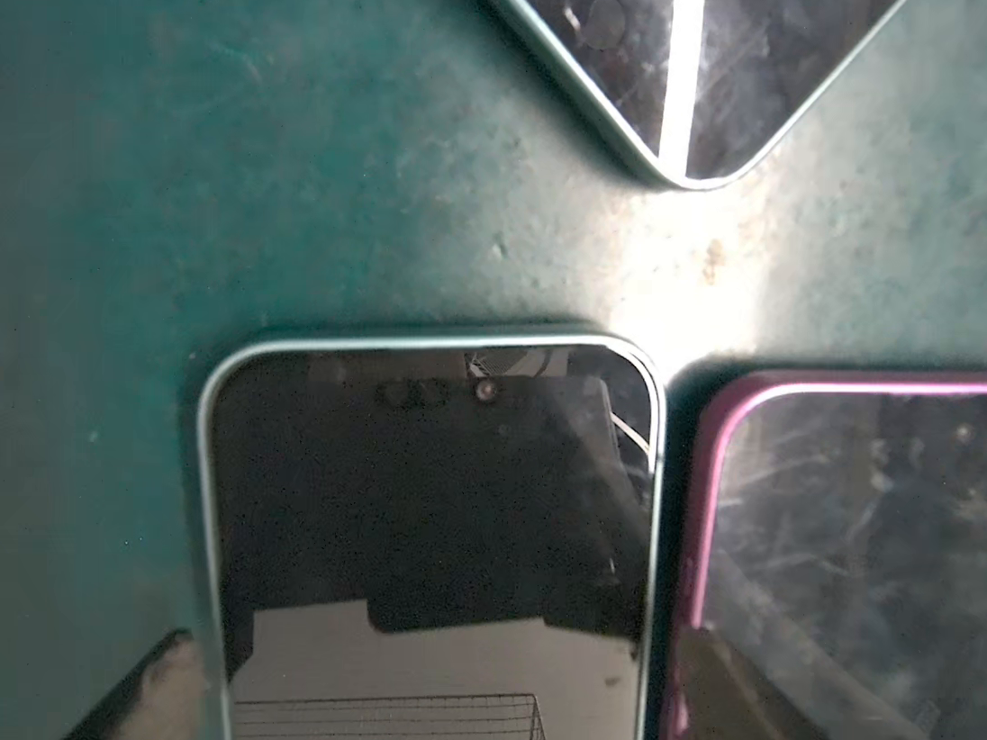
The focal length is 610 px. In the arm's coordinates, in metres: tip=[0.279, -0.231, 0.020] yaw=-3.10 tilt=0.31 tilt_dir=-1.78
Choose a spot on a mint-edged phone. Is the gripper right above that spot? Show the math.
Mint-edged phone: pixel (430, 555)
Going straight down, the gripper lands at: (429, 624)
Offset right in the picture ≈ 0.001 m
Offset up in the picture ≈ 0.013 m
Picture right, in the arm's axes = (cos(yaw), sin(yaw)) = (cos(-3.10), sin(-3.10)) = (-0.999, -0.042)
Picture up, in the arm's axes = (-sin(yaw), cos(yaw)) = (0.042, -0.999)
Move = offset right × picture right + offset up × picture up = 0.001 × (-0.999, -0.042) + 0.013 × (0.042, -0.999) = (0.000, -0.013) m
New position = tip + move = (0.279, -0.231) + (0.000, -0.013) = (0.279, -0.244) m
Distance to move = √(0.000² + (-0.013)²) = 0.013 m
Lined up (within 0.02 m)? 0.013 < 0.02, so yes
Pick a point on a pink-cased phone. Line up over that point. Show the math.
Pink-cased phone: pixel (895, 600)
Going straight down, the gripper lands at: (429, 624)
Offset right in the picture ≈ 0.085 m
Offset up in the picture ≈ 0.001 m
Picture right, in the arm's axes = (cos(yaw), sin(yaw)) = (cos(-3.10), sin(-3.10)) = (-0.999, -0.042)
Picture up, in the arm's axes = (-sin(yaw), cos(yaw)) = (0.042, -0.999)
Move = offset right × picture right + offset up × picture up = 0.085 × (-0.999, -0.042) + 0.001 × (0.042, -0.999) = (-0.085, -0.005) m
New position = tip + move = (0.279, -0.231) + (-0.085, -0.005) = (0.194, -0.236) m
Distance to move = √((-0.085)² + (-0.005)²) = 0.085 m
Lined up before the move (within 0.02 m)? 0.085 ≥ 0.02, so no
